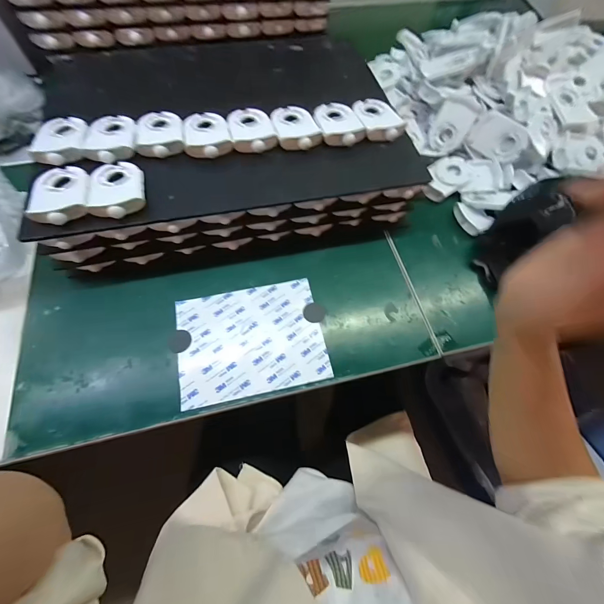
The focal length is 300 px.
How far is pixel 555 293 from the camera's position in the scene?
0.19 metres

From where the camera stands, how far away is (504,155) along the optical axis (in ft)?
1.63

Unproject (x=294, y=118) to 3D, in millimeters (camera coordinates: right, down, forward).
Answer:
(-11, -258, 420)

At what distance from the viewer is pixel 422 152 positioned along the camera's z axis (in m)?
0.51

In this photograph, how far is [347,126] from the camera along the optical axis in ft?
1.32

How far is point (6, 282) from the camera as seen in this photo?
398mm

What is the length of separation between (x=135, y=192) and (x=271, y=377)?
0.879 feet

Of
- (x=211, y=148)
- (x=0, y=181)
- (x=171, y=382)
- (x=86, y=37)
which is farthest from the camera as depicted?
(x=86, y=37)

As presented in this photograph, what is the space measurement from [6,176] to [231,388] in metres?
0.50

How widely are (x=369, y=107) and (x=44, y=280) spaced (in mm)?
510

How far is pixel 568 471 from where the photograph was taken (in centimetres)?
26.2

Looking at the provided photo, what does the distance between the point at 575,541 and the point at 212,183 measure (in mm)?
485

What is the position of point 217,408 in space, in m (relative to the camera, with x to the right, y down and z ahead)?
(-0.095, 0.120, 0.334)

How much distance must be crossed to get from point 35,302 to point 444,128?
0.67 meters

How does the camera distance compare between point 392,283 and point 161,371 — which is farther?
point 392,283

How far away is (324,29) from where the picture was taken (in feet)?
1.86

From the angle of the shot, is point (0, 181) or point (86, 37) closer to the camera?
point (0, 181)

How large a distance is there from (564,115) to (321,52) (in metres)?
0.43

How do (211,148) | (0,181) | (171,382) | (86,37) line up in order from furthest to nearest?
(86,37)
(0,181)
(211,148)
(171,382)

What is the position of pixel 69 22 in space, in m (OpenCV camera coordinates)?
(-0.371, -0.445, 0.474)

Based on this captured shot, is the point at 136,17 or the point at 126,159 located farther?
the point at 136,17

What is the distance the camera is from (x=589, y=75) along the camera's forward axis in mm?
573

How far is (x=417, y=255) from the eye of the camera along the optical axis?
0.43m
